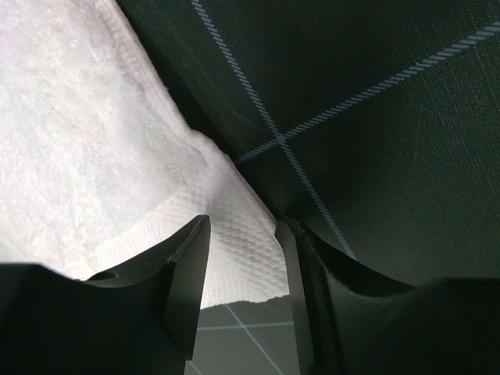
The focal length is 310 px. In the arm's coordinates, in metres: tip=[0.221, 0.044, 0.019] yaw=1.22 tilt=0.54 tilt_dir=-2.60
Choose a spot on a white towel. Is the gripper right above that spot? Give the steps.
White towel: at (106, 171)
Spot straight below the gripper: (250, 218)
Gap right in the picture ≈ -0.090 m
Gap up in the picture ≈ 0.008 m
Picture right, in the arm's axes = (cos(yaw), sin(yaw)) = (cos(1.22), sin(1.22)) = (0.344, 0.939)
Picture up, in the arm's axes = (-sin(yaw), cos(yaw)) = (-0.939, 0.344)
Move = gap right * picture right + gap up * picture up = -0.090 * (0.344, 0.939) + 0.008 * (-0.939, 0.344) = (-0.038, -0.082) m
Target = tip + move = (0.221, 0.044) + (-0.038, -0.082) = (0.183, -0.038) m
Length of the move = sqrt((-0.038)^2 + (-0.082)^2) = 0.090 m
Lined up (within 0.02 m)? 0.090 >= 0.02, so no
